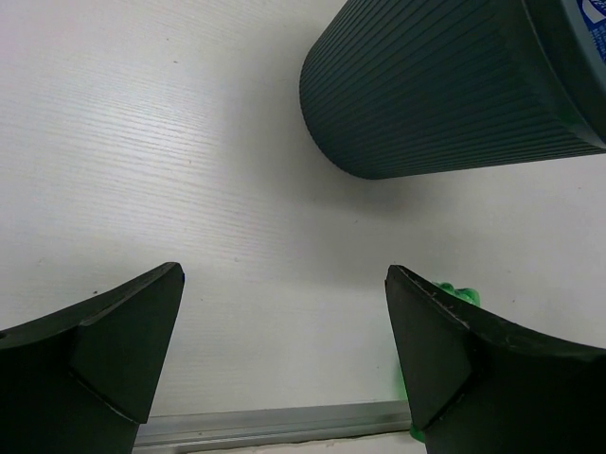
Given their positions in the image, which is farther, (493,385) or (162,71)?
(162,71)

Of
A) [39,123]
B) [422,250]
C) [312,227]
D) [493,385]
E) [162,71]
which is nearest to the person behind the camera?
[493,385]

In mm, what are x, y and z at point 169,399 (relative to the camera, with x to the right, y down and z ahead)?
(-103, 138, 301)

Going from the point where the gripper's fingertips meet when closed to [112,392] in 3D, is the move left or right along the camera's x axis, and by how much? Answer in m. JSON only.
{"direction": "left", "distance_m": 0.043}

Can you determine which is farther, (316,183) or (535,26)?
(316,183)

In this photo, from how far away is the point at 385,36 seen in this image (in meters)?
0.22

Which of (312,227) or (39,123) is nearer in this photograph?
(39,123)

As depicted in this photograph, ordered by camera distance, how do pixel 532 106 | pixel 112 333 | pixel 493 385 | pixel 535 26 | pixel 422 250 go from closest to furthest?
pixel 493 385
pixel 112 333
pixel 535 26
pixel 532 106
pixel 422 250

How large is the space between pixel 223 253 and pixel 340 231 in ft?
0.39

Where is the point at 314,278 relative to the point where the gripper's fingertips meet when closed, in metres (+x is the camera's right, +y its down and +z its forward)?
(0.024, 0.030, 0.211)

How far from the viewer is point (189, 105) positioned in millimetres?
314

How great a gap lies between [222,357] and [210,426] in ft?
0.20

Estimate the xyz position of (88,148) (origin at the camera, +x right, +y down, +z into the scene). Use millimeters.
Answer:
(-158, -63, 282)

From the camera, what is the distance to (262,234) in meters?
0.34

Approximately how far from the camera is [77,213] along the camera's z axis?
10.91 inches

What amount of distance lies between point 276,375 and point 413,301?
259mm

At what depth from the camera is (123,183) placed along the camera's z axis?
0.29 metres

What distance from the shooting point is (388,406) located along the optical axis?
1.297 feet

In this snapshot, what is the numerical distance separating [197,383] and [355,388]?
0.529 feet

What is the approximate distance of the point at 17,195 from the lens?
262 mm

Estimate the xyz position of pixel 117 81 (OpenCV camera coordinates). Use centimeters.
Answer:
(-14.1, -11.8, 29.1)

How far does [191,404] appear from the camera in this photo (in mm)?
309

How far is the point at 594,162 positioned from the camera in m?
0.57

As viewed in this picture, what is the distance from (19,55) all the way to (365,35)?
246 mm

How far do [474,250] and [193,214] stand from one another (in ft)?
1.11

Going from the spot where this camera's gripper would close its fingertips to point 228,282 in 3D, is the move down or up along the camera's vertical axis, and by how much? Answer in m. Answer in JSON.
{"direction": "down", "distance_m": 0.028}

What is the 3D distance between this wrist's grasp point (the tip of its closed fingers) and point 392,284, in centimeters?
4.3
